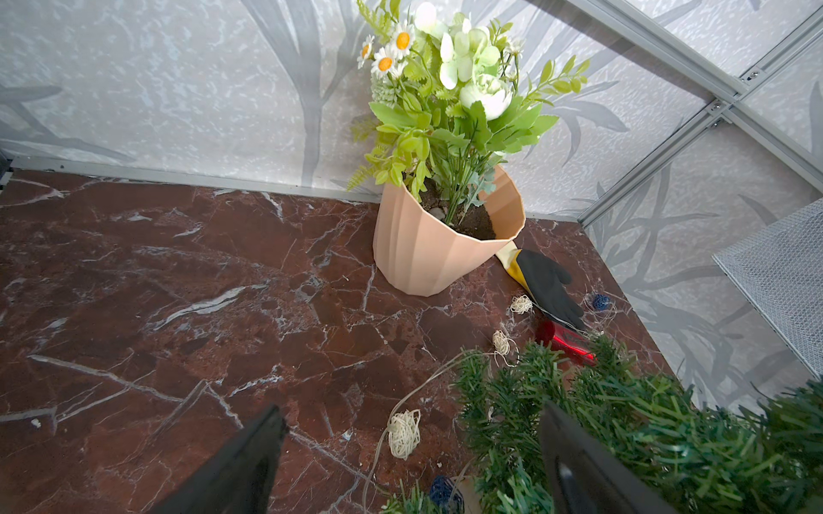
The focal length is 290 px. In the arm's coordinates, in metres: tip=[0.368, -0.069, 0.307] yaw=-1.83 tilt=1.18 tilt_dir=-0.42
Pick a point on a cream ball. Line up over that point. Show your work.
Cream ball: pixel (403, 434)
Going straight down, the gripper lands at: (304, 478)
Offset right in the picture ≈ 0.105 m
Offset up in the picture ≈ 0.042 m
Picture right, in the arm's axes = (cos(yaw), sin(yaw)) = (cos(-1.83), sin(-1.83)) = (-0.256, -0.967)
Picture up, in the arm's axes = (-sin(yaw), cos(yaw)) = (0.967, -0.256)
Move = offset right × picture right + offset up × picture up = 0.105 × (-0.256, -0.967) + 0.042 × (0.967, -0.256) = (0.014, -0.112) m
Goal = tip + move = (0.368, -0.069) + (0.014, -0.112) = (0.382, -0.181) m
Distance to move = √(0.014² + (-0.112)²) = 0.113 m
Lined up before the move (within 0.02 m)? 0.113 ≥ 0.02, so no
